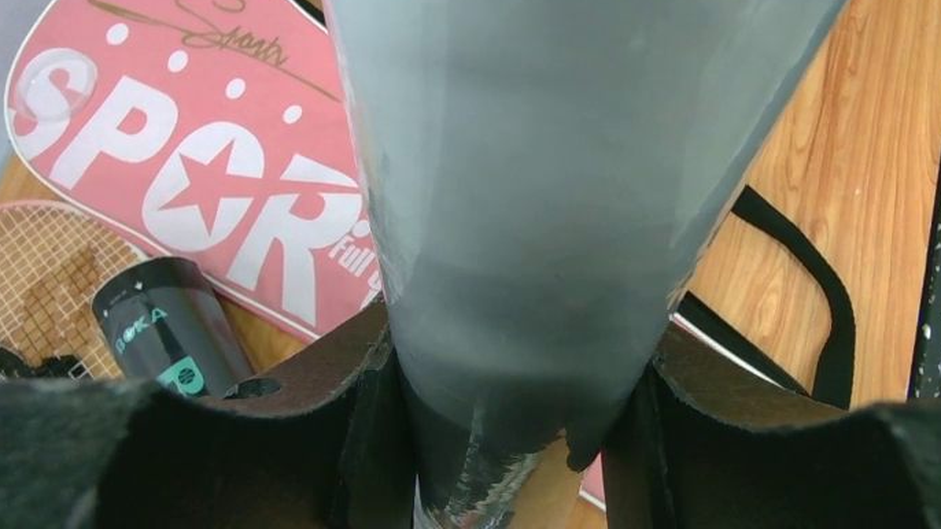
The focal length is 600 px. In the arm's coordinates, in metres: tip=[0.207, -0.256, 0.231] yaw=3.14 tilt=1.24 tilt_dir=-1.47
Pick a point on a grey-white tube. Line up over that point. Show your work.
Grey-white tube: at (580, 14)
Where the gripper would land: (618, 353)
Error right in the picture ≈ 0.034 m (as if seen from straight overhead; perspective puts the point's pixel left of the landing spot)
Error up in the picture ≈ -0.002 m
Picture right, in the arm's axes = (cos(yaw), sin(yaw)) = (cos(3.14), sin(3.14)) = (-1.000, 0.002)
Picture up, in the arm's axes = (-sin(yaw), cos(yaw)) = (-0.002, -1.000)
Move = error right × picture right + error up × picture up = 0.034 × (-1.000, 0.002) + (-0.002) × (-0.002, -1.000) = (-0.034, 0.002) m
Target = tip + move = (0.207, -0.256) + (-0.034, 0.002) = (0.173, -0.254) m
Distance to move = √((-0.034)² + 0.002²) = 0.034 m
Lined up before moving (within 0.02 m)? 0.034 ≥ 0.02, so no
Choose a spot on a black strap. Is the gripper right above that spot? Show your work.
Black strap: at (755, 210)
Where the gripper would land: (618, 353)
Error right in the picture ≈ 0.085 m
Error up in the picture ≈ 0.081 m
Picture right, in the arm's axes = (cos(yaw), sin(yaw)) = (cos(3.14), sin(3.14)) = (-1.000, 0.002)
Picture up, in the arm's axes = (-sin(yaw), cos(yaw)) = (-0.002, -1.000)
Move = error right × picture right + error up × picture up = 0.085 × (-1.000, 0.002) + 0.081 × (-0.002, -1.000) = (-0.085, -0.081) m
Target = tip + move = (0.207, -0.256) + (-0.085, -0.081) = (0.122, -0.337) m
Distance to move = √((-0.085)² + (-0.081)²) = 0.117 m
Lined up (within 0.02 m)? 0.117 ≥ 0.02, so no
